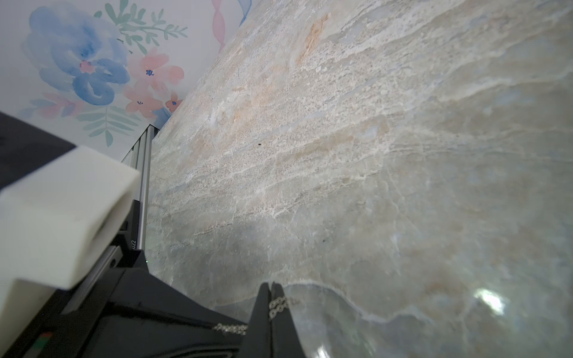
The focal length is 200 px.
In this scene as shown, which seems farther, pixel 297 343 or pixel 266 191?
pixel 266 191

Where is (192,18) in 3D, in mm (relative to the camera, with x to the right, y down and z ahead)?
(-153, -282, 378)

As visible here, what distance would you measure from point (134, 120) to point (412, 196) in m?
0.54

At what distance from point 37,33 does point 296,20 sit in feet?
1.36

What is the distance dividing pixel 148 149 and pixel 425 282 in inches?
18.55

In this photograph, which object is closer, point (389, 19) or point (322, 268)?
point (322, 268)

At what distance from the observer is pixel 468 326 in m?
0.08

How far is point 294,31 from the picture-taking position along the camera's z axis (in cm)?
23.7

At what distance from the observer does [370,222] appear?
0.11m

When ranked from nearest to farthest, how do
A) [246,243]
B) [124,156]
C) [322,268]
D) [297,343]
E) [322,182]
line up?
[297,343]
[322,268]
[322,182]
[246,243]
[124,156]

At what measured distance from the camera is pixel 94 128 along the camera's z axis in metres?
0.44

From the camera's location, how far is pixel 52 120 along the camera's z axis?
1.323ft

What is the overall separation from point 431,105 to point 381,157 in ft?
0.13

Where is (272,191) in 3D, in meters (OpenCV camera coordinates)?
(-0.001, 0.010, 0.165)

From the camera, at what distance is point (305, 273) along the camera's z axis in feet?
0.41

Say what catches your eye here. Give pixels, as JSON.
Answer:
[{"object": "silver necklace", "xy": [280, 304]}]

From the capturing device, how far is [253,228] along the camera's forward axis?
0.16 meters

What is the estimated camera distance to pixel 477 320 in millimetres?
77
